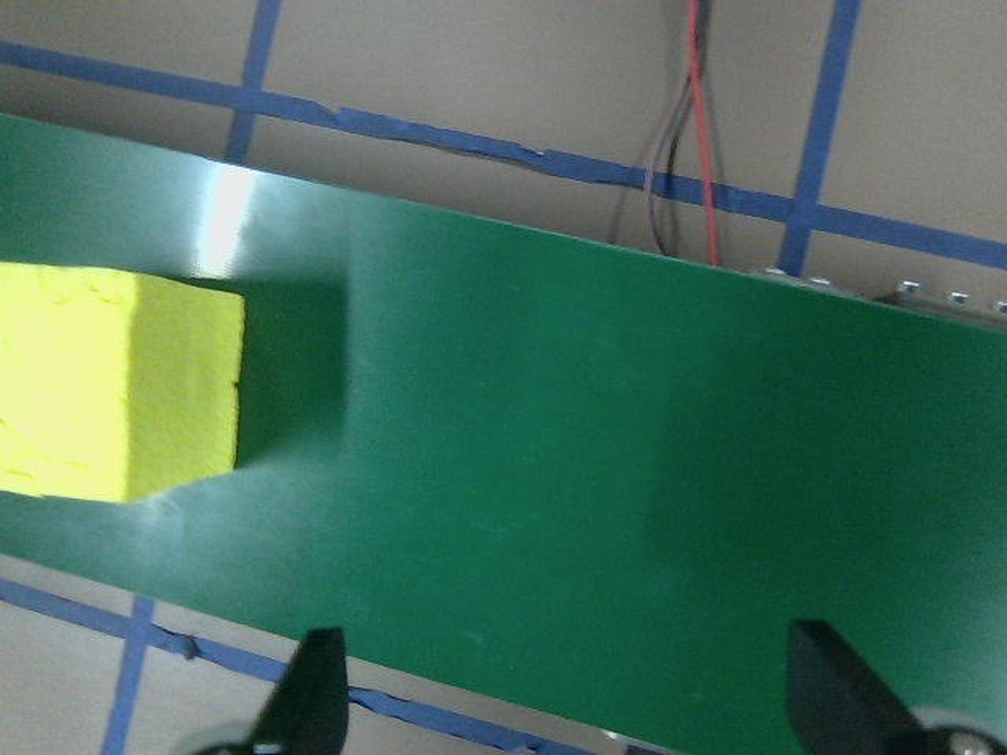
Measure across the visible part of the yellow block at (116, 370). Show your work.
Real size ≈ 6.0 cm
Edge pixels: (109, 501), (123, 272)
Size in pixels = √((123 - 109)² + (501 - 272)²) = 229 px
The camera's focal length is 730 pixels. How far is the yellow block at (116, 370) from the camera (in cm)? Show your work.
Distance = focal length · real size / size in pixels = 730 · 6.0 / 229 = 19.1 cm
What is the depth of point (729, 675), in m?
0.225
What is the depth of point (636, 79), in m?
0.297
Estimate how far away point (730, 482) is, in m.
0.228
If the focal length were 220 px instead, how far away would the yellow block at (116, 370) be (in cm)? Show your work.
Distance = focal length · real size / size in pixels = 220 · 6.0 / 229 = 5.8 cm
